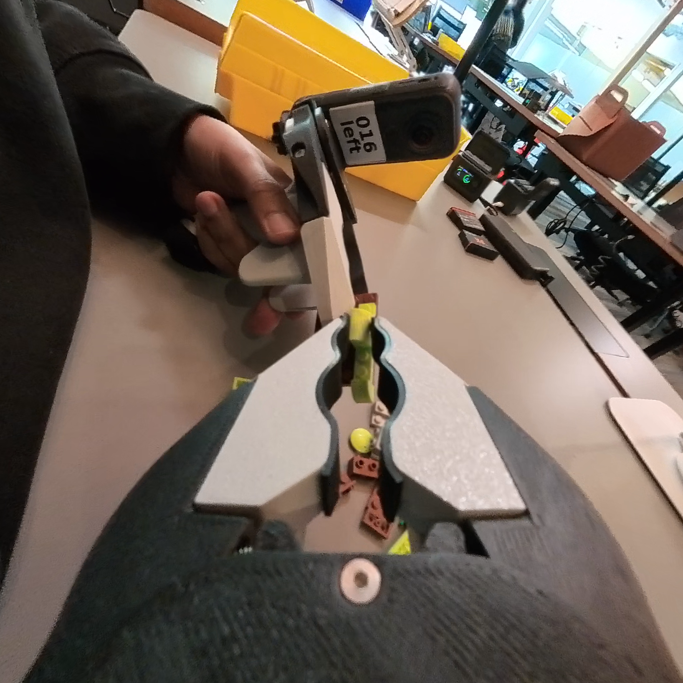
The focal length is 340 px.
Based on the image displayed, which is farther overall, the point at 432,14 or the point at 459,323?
the point at 432,14

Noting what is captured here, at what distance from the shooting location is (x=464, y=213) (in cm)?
51.5

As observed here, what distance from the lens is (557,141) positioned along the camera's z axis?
6.313 feet

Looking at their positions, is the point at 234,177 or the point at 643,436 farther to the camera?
the point at 643,436

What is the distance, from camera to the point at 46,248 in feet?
0.55

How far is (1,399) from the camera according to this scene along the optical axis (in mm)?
135

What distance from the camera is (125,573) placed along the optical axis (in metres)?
0.06

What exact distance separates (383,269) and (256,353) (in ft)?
0.58

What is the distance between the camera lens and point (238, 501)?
65 millimetres

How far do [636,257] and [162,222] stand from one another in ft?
6.49

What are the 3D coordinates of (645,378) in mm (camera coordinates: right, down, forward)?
(438, 53, 453)

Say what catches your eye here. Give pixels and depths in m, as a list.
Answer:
- lime green plate (362, 364): 0.143 m

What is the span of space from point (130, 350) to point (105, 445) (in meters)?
0.05

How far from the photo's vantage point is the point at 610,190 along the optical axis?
1.54 metres

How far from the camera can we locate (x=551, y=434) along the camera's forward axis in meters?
0.29

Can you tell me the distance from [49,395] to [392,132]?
23.3 centimetres

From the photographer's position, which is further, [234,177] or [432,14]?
[432,14]

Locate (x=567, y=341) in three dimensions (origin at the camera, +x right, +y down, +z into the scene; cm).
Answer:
(29.8, 0.0, 42.0)
